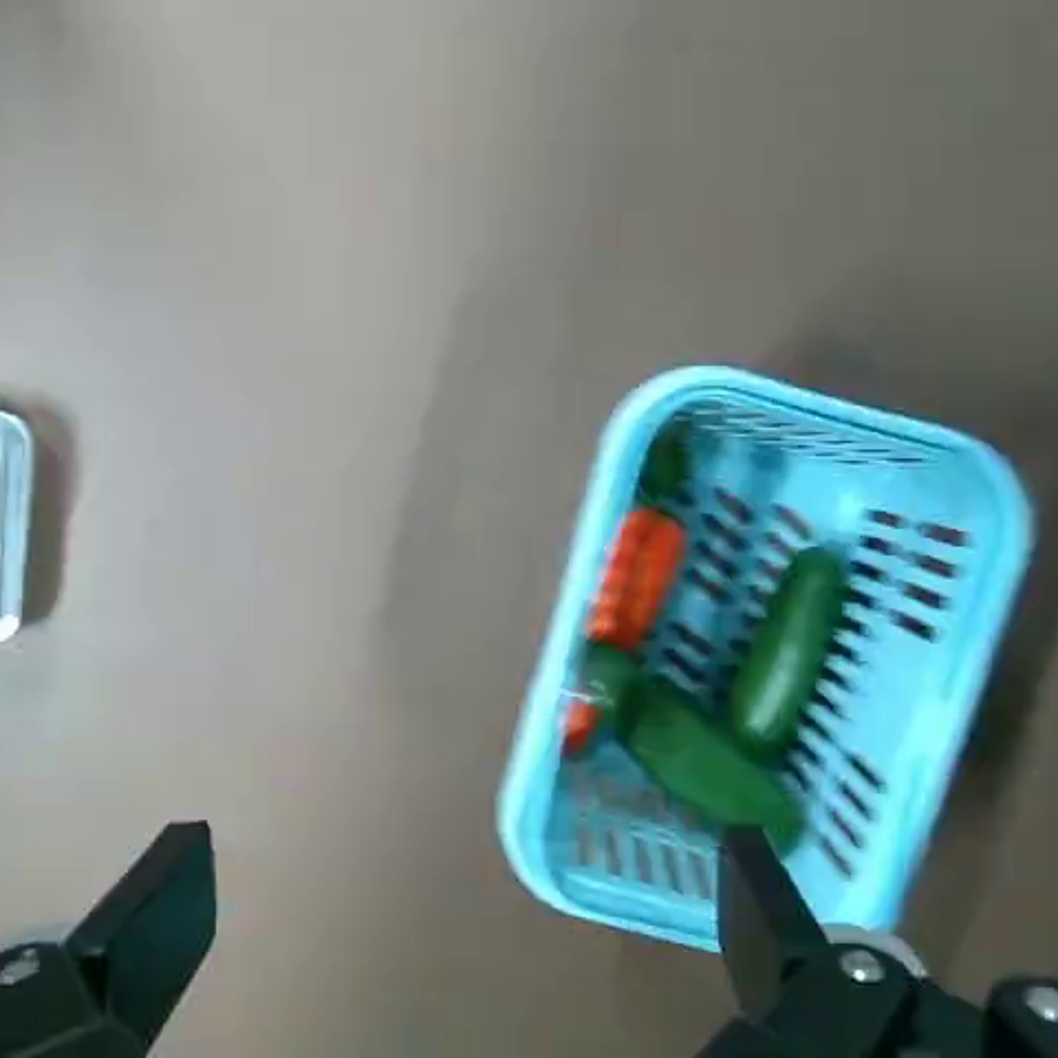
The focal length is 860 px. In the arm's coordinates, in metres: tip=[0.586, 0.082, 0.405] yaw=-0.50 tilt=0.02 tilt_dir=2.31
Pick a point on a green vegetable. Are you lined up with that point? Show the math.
Green vegetable: at (772, 688)
Spot straight below the gripper: (520, 550)
Gap right in the image ~ 0.153 m
Gap up in the image ~ -0.079 m
Image right, in the arm's axes = (cos(yaw), sin(yaw)) = (cos(-0.50), sin(-0.50)) = (0.878, -0.479)
Image up, in the arm's axes = (-sin(yaw), cos(yaw)) = (0.479, 0.878)
Move = gap right * image right + gap up * image up = 0.153 * (0.878, -0.479) + (-0.079) * (0.479, 0.878) = (0.096, -0.143) m
Goal = tip + move = (0.586, 0.082) + (0.096, -0.143) = (0.682, -0.061) m
Distance to move = sqrt(0.096**2 + (-0.143)**2) = 0.172 m
Lined up (within 0.02 m)? 0.172 >= 0.02, so no
